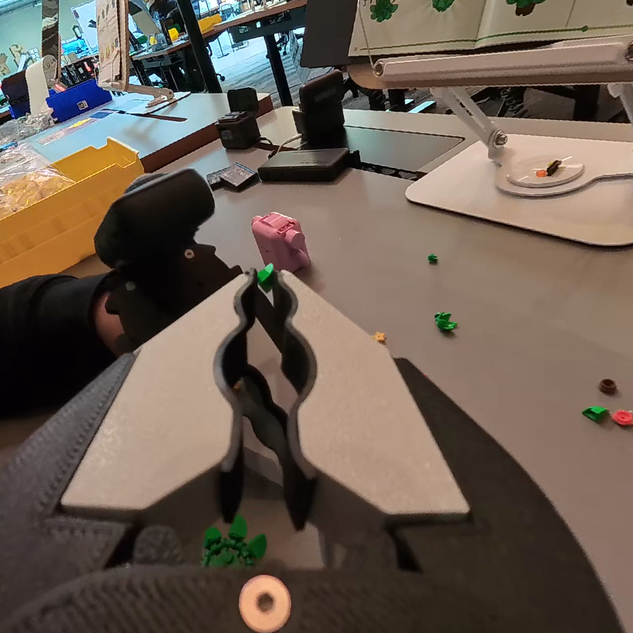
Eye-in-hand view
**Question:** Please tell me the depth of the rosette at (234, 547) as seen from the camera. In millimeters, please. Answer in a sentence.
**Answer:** The z-distance from the camera to the rosette at (234, 547) is 213 mm.

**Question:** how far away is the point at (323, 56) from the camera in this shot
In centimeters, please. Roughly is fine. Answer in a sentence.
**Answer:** The point at (323, 56) lies at roughly 45 cm from the camera.

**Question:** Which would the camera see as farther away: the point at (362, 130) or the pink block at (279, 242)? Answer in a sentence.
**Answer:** Seen from the camera, of the point at (362, 130) and the pink block at (279, 242) the further one is the point at (362, 130).

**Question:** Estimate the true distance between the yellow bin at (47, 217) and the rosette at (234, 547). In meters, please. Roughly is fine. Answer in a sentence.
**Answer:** The rosette at (234, 547) lies at a distance from the yellow bin at (47, 217) of about 0.51 m.

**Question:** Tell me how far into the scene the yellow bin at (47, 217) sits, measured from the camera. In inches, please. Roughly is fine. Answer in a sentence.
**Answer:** The distance from the camera to the yellow bin at (47, 217) is 20 in.

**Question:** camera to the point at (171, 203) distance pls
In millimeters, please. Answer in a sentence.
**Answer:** The point at (171, 203) appears at a camera distance of 170 mm.

